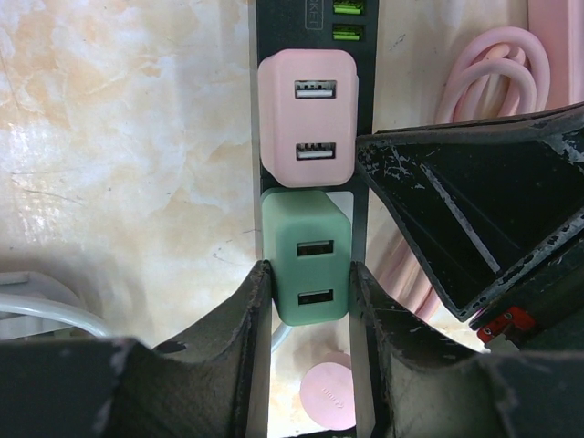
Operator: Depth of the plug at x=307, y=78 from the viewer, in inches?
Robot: 4.4 in or so.
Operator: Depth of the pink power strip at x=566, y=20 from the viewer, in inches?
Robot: 7.0 in or so.
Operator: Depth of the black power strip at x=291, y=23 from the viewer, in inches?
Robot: 5.8 in or so.
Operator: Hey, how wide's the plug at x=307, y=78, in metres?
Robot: 0.029 m or so.
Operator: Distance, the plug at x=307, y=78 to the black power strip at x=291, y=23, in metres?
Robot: 0.050 m
